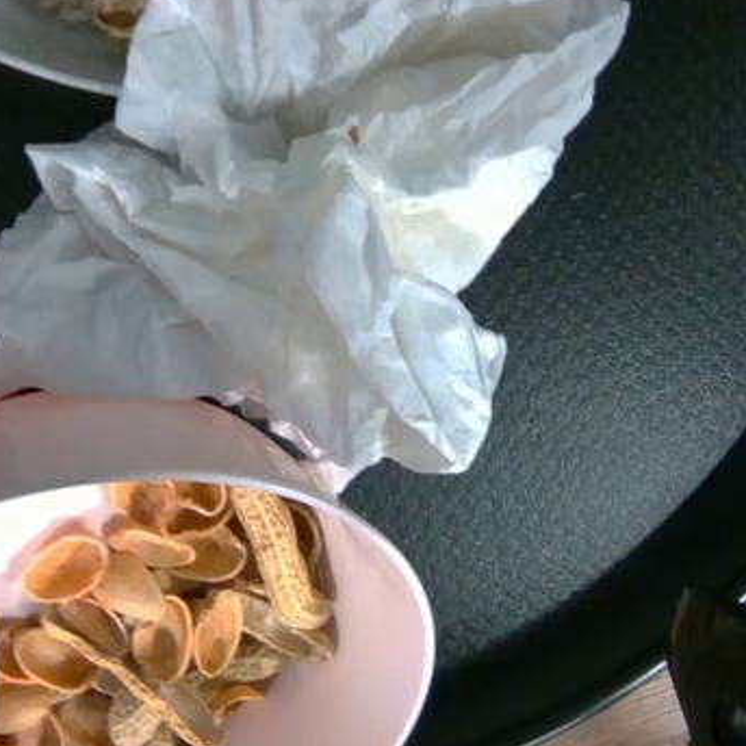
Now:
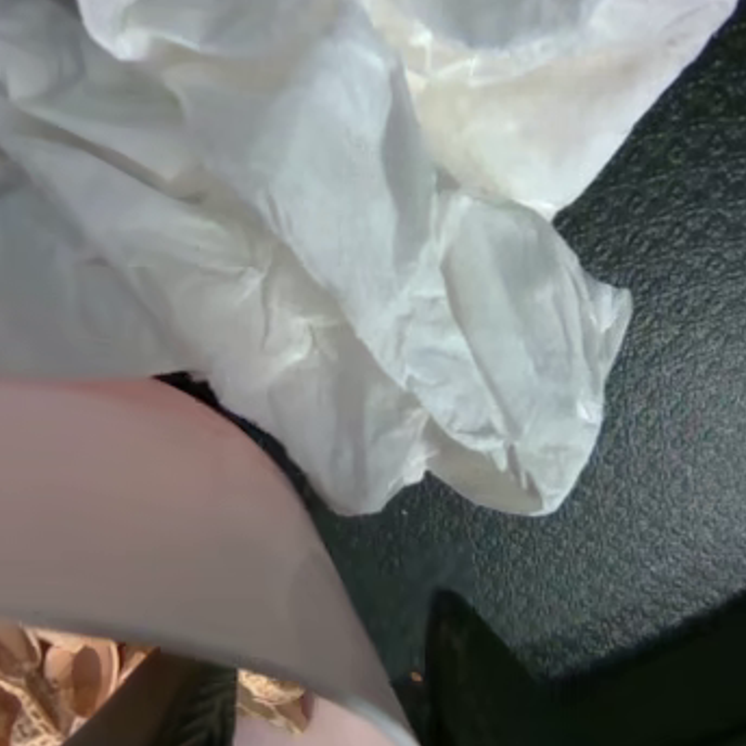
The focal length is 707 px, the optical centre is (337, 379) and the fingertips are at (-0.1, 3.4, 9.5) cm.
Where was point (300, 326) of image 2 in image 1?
[306, 359]
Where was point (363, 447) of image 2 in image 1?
[349, 431]
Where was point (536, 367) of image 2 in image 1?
[449, 380]
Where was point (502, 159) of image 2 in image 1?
[424, 257]
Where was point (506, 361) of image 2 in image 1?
[431, 375]
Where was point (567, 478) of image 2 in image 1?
[471, 449]
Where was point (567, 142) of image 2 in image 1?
[463, 247]
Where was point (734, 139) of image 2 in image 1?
[567, 245]
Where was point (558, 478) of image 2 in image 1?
[466, 449]
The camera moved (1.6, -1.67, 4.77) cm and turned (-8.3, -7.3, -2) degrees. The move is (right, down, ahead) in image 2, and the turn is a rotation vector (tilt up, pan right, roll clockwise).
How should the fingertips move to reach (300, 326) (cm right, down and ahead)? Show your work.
Same point in image 1: (306, 359)
Lens distortion: small
With the camera's turn undone = (306, 359) rotated by (8.3, 7.3, 2) degrees = (399, 256)
Disparity in x = 399 − 300 = 99 px
Pixels from centre = 399 − 337 = 62 px
Depth = (focal length × move right − pixels from centre × move ahead) / disparity = (707 × 1.6 − 62 × 4.77) / 99 = (1131.2 − 295.74) / 99 = 835.46 / 99 = 8.4 cm
Right of the camera = (x − centre x) × depth / focal length = (300 − 337) × 8.4 / 707 = -0.4 cm
Down from the camera = (y − centre y) × depth / focal length = (326 − 379) × 8.4 / 707 = -0.6 cm
From the fingertips = (right, down, depth) − fingertips = (-0.4, -0.6, 8.4) − (-0.1, 3.4, 9.5) = (-0.3, -4.0, -1.1) cm
Between the fingers? no
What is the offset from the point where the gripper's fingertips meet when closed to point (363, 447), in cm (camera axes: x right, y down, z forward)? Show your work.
Same point in image 1: (349, 431)
Lens distortion: small
With the camera's turn undone = (349, 431) rotated by (8.3, 7.3, 2) degrees = (440, 330)
Disparity in y = 330 − 447 = -117 px
Pixels from centre = 330 − 379 = -49 px
Depth = (focal length × move down − pixels from centre × move ahead) / disparity = (707 × (-1.67) − (-49) × 4.77) / (-117) = (-1180.69 − (-233.73)) / (-117) = -946.96 / (-117) = 8.1 cm
Right of the camera = (x − centre x) × depth / focal length = (363 − 337) × 8.1 / 707 = 0.3 cm
Down from the camera = (y − centre y) × depth / focal length = (447 − 379) × 8.1 / 707 = 0.8 cm
From the fingertips = (right, down, depth) − fingertips = (0.3, 0.8, 8.1) − (-0.1, 3.4, 9.5) = (0.4, -2.6, -1.4) cm
Between the fingers? no
